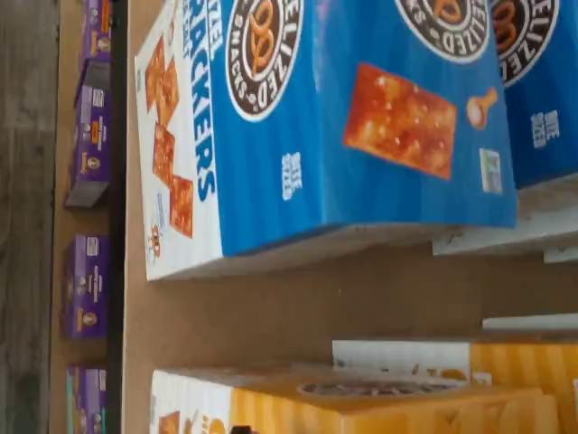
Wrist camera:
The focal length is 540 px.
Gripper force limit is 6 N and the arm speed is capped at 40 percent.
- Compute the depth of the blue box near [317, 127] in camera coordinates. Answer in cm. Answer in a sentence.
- The camera sees the blue box near [317, 127] at a depth of 14.6 cm.
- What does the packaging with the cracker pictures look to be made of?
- It looks like it is made of thin printed cardboard.
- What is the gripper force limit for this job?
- The gripper force limit is 6 N.
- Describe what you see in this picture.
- A close, tilted view shows snack boxes in blue and yellow packaging on a brown surface, with small purple boxes along the left side.
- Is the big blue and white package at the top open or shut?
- It looks shut.
